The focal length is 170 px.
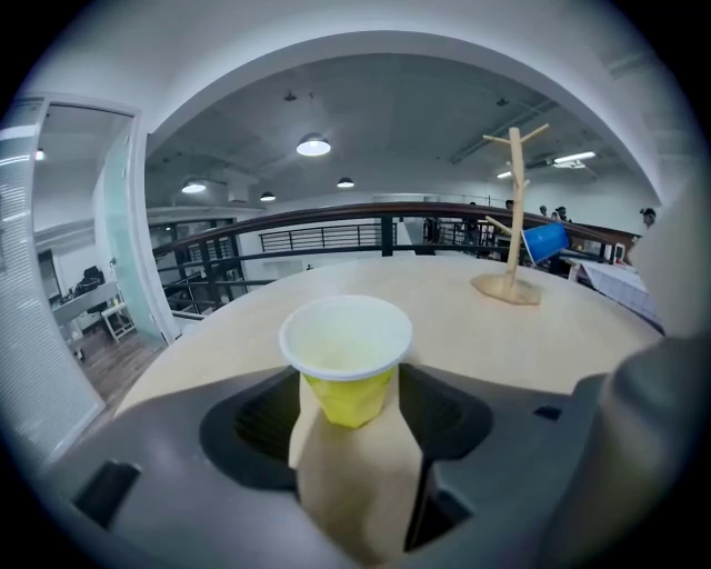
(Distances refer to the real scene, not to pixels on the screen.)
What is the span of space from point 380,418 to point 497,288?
1.099 feet

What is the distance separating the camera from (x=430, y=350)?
6.53 inches

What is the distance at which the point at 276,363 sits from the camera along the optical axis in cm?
15.8

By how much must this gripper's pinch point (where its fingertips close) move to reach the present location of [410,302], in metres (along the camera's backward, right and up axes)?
(-0.163, 0.086, 0.023)

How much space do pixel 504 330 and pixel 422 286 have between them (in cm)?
18.1

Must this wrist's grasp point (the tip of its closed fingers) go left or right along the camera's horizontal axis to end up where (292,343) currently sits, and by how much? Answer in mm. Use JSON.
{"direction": "left", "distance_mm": 41}

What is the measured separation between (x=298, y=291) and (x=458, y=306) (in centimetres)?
30.6

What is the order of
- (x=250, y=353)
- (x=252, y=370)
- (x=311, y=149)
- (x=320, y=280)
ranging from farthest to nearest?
(x=311, y=149) > (x=320, y=280) > (x=250, y=353) > (x=252, y=370)

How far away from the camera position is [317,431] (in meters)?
0.10

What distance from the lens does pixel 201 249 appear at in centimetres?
99.2

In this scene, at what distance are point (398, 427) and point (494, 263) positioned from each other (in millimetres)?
638

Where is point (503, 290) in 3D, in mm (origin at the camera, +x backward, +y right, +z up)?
(-267, 296, -12)

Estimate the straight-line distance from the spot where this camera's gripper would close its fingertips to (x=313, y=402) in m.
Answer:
0.06

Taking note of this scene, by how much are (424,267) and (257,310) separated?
0.44 metres

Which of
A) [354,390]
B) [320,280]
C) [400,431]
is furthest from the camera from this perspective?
[320,280]

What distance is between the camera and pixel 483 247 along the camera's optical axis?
2.721ft

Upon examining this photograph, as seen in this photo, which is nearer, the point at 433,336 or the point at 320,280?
the point at 433,336

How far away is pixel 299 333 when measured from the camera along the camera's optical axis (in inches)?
3.52

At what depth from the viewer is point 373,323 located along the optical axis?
0.305 ft

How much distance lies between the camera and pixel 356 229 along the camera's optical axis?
6.19m

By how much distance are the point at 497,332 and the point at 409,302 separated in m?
0.14

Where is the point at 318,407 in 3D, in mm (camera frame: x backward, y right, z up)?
(-114, -29, -98)

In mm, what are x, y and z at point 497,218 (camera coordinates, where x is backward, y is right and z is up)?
(-718, 781, 364)

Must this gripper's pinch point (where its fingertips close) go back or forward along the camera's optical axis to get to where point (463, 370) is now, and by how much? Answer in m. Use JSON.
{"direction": "forward", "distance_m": 0.023}

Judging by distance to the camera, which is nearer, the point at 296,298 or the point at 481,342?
the point at 481,342

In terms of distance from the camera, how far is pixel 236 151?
113.88 inches

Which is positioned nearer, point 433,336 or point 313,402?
point 313,402
